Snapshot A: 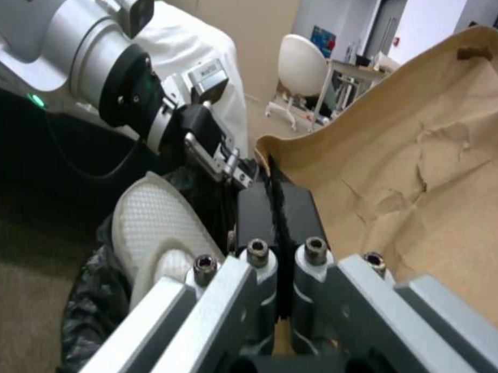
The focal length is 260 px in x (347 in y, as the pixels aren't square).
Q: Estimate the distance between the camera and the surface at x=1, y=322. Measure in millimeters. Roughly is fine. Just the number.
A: 534
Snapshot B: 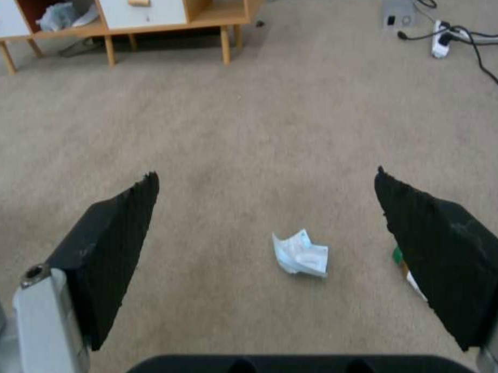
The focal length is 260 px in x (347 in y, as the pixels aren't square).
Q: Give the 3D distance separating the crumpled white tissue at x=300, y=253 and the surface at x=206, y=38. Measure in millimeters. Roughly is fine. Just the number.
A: 1319
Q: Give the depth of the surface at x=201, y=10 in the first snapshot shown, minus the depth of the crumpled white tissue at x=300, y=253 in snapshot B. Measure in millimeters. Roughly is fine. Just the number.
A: 3001
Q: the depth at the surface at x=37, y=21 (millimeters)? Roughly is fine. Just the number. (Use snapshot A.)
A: 217
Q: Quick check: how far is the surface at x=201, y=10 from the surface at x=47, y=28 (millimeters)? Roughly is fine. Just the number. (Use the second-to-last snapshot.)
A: 3782
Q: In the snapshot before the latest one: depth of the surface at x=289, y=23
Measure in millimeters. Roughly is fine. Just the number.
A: 3573
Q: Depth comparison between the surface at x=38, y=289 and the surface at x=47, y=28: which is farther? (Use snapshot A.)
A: surface at x=38, y=289
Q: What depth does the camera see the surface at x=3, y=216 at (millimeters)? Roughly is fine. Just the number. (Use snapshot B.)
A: 818
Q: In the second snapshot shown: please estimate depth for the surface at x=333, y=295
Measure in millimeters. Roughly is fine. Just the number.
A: 529
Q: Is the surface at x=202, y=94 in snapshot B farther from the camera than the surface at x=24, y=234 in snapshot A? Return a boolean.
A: true
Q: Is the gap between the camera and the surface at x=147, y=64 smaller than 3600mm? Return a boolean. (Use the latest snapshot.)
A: true
